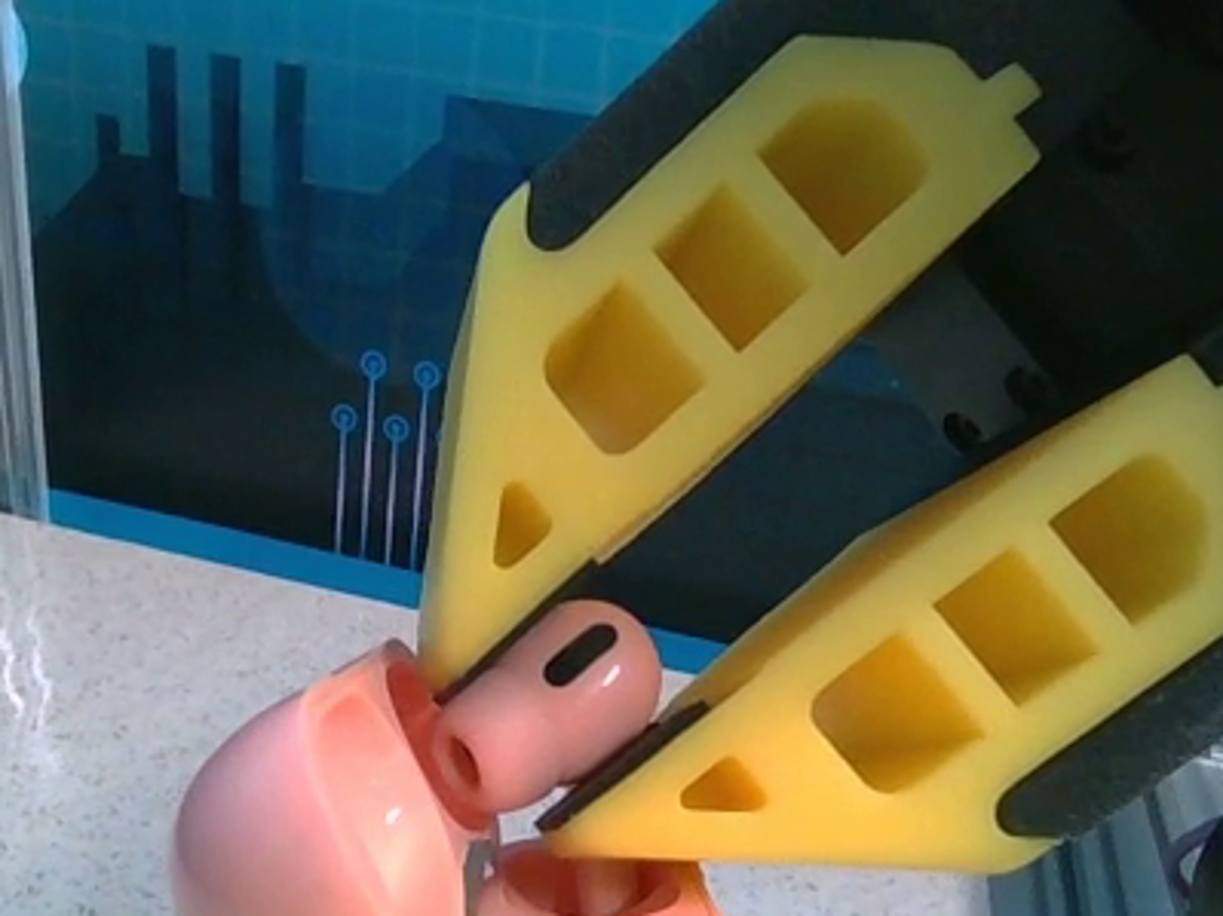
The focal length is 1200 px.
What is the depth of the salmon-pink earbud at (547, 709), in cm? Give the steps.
Actual size ≈ 1.2 cm
Opposite edges: (502, 657), (595, 763)
Size in the image = √((595 − 502)² + (763 − 657)²) = 141 px
Depth = focal length × actual size ÷ size in the image = 1200 × 1.2 ÷ 141 = 10.2 cm
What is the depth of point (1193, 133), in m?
0.10
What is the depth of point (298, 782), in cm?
6.5
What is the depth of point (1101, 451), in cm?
8.9
